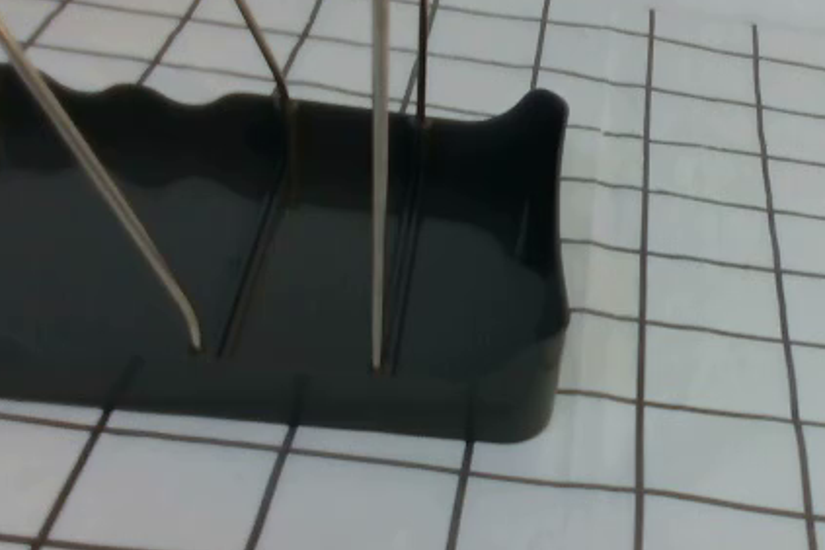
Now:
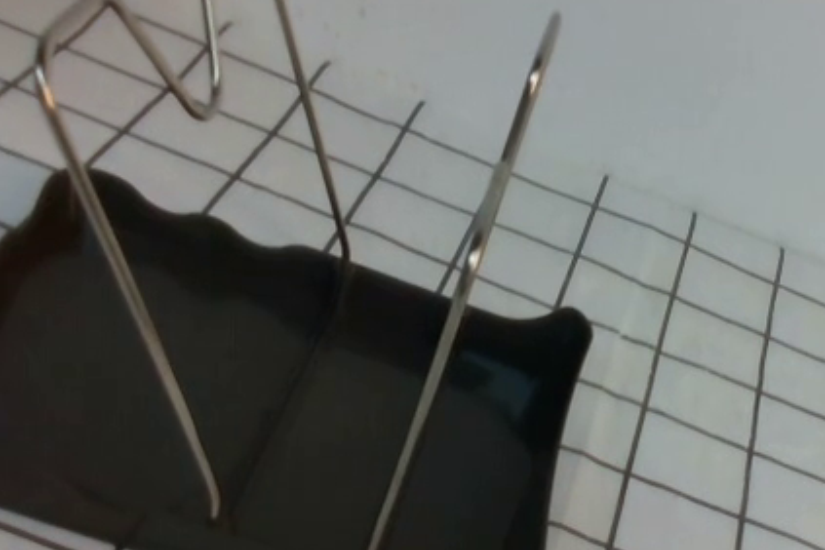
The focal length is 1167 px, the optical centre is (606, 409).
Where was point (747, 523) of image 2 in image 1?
[785, 274]
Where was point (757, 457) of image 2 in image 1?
[778, 214]
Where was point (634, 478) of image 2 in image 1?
[652, 255]
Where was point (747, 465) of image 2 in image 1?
[770, 222]
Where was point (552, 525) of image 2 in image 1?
[574, 311]
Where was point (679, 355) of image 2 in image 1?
[669, 139]
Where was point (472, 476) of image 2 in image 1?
[476, 282]
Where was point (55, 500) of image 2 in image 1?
[22, 369]
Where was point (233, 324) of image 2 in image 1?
[182, 189]
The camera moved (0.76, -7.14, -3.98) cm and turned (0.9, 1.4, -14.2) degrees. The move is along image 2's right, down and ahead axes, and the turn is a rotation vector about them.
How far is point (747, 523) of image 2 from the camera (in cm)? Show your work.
Same point in image 1: (785, 274)
Lens distortion: small
With the camera's turn undone = (785, 274) rotated by (-0.9, -1.4, 14.2) degrees = (781, 337)
Shift in y = 337 - 523 = -186 px
Pixels from centre = 337 - 409 = -72 px
Depth = (focal length · move down - pixels from centre · move ahead) / shift = (1167 · (-7.14) - (-72) · (-3.98)) / (-186) = (-8332.38 - 286.56) / (-186) = -8618.94 / (-186) = 46.3 cm
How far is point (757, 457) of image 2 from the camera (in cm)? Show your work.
Same point in image 1: (778, 214)
Lens distortion: small
With the camera's turn undone = (778, 214) rotated by (-0.9, -1.4, 14.2) degrees = (789, 278)
Shift in y = 278 - 457 = -179 px
Pixels from centre = 278 - 409 = -131 px
Depth = (focal length · move down - pixels from centre · move ahead) / shift = (1167 · (-7.14) - (-131) · (-3.98)) / (-179) = (-8332.38 - 521.38) / (-179) = -8853.76 / (-179) = 49.5 cm
